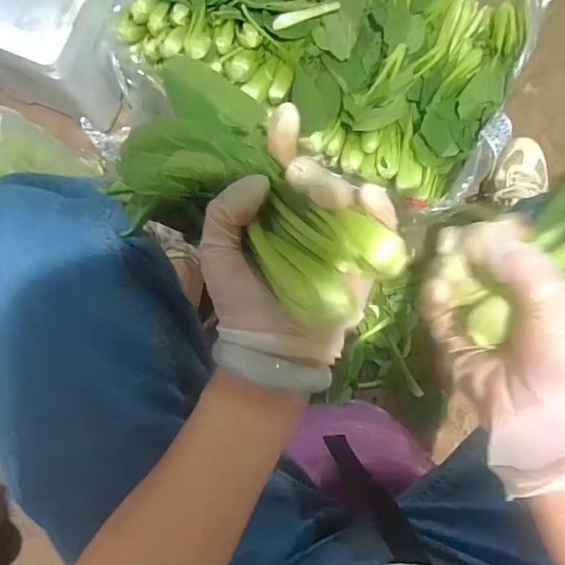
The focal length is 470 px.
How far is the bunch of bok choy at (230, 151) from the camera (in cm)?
26.6
